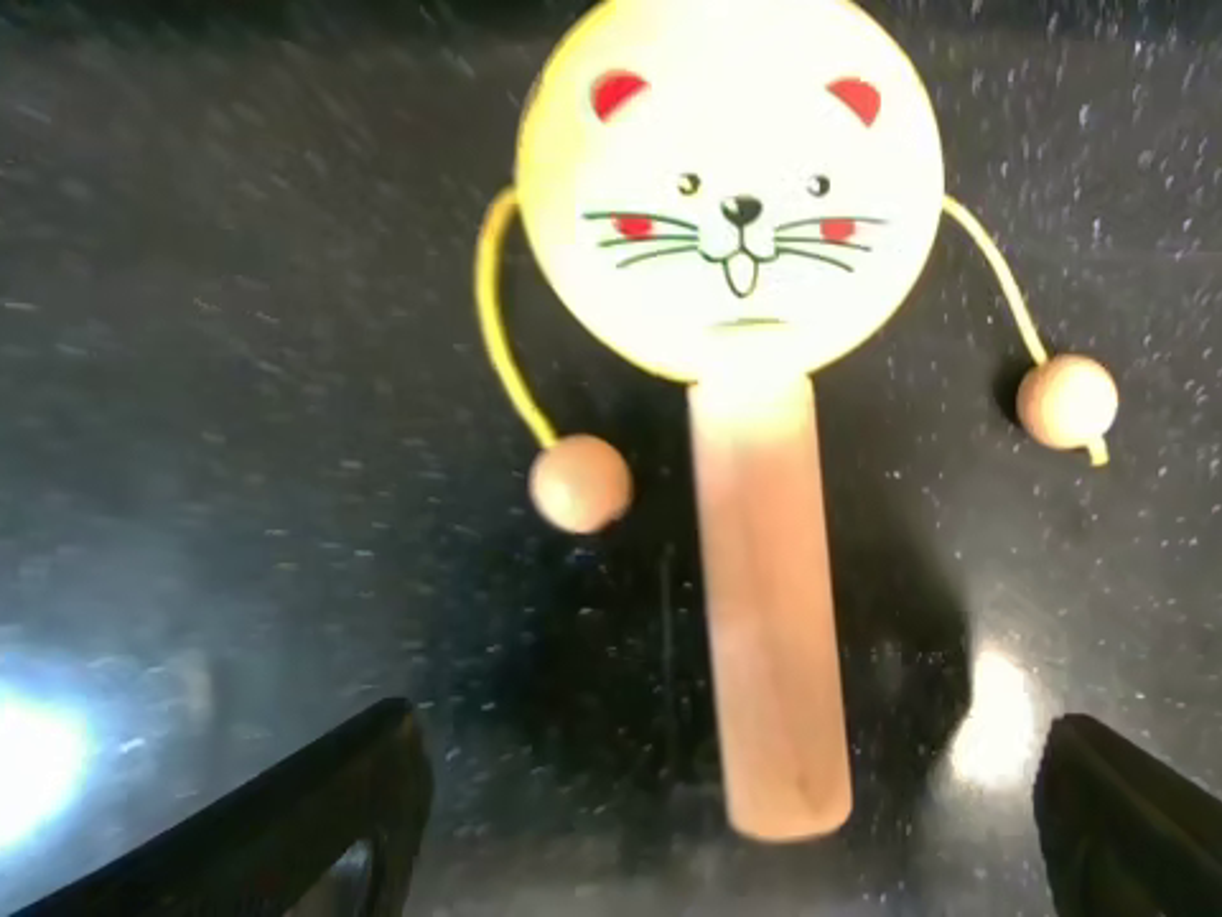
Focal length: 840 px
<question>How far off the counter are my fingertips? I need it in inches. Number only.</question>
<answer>0.8</answer>
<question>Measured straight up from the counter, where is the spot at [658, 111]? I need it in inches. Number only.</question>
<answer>1.0</answer>
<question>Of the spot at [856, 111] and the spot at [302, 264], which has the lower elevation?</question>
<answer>spot at [302, 264]</answer>
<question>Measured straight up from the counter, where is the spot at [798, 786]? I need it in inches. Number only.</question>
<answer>0.6</answer>
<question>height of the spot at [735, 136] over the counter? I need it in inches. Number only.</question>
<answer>1.0</answer>
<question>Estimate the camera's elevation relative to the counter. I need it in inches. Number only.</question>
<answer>4.6</answer>
